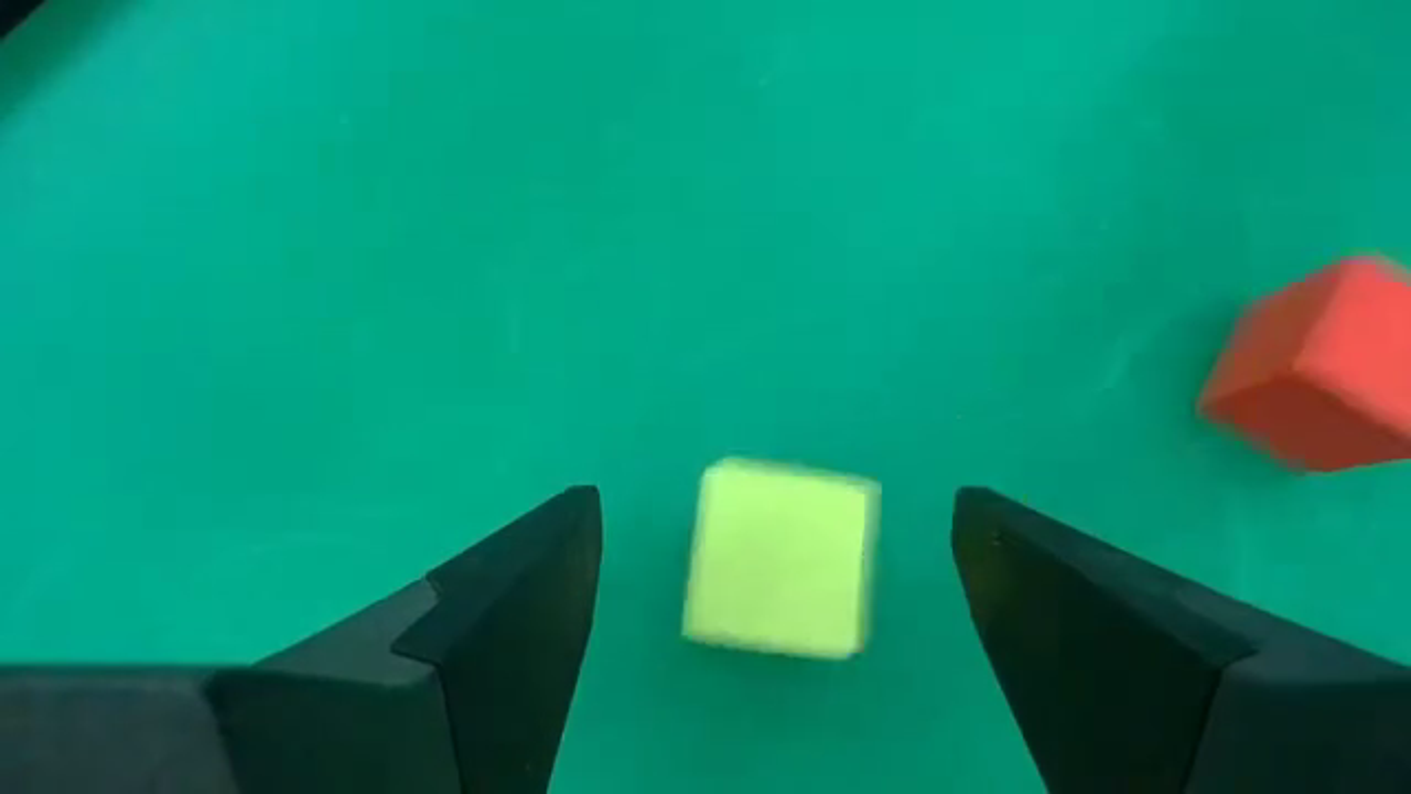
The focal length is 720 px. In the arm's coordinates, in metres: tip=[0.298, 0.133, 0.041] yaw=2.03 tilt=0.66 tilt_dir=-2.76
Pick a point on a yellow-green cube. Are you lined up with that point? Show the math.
Yellow-green cube: pixel (777, 559)
Spot straight below the gripper: (764, 542)
Gap right in the image ~ 0.002 m
Gap up in the image ~ -0.002 m
Image right, in the arm's axes = (cos(yaw), sin(yaw)) = (cos(2.03), sin(2.03)) = (-0.443, 0.896)
Image up, in the arm's axes = (-sin(yaw), cos(yaw)) = (-0.896, -0.443)
Move = gap right * image right + gap up * image up = 0.002 * (-0.443, 0.896) + (-0.002) * (-0.896, -0.443) = (0.001, 0.003) m
Goal = tip + move = (0.298, 0.133) + (0.001, 0.003) = (0.299, 0.136) m
Distance to move = sqrt(0.001**2 + 0.003**2) = 0.003 m
Lined up (within 0.02 m)? 0.003 < 0.02, so yes
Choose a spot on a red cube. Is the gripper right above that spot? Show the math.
Red cube: pixel (1319, 362)
Spot straight below the gripper: (764, 542)
Gap right in the image ~ 0.104 m
Gap up in the image ~ 0.032 m
Image right, in the arm's axes = (cos(yaw), sin(yaw)) = (cos(2.03), sin(2.03)) = (-0.443, 0.896)
Image up, in the arm's axes = (-sin(yaw), cos(yaw)) = (-0.896, -0.443)
Move = gap right * image right + gap up * image up = 0.104 * (-0.443, 0.896) + 0.032 * (-0.896, -0.443) = (-0.075, 0.079) m
Goal = tip + move = (0.298, 0.133) + (-0.075, 0.079) = (0.223, 0.212) m
Distance to move = sqrt((-0.075)**2 + 0.079**2) = 0.109 m
Lined up (within 0.02 m)? 0.109 >= 0.02, so no
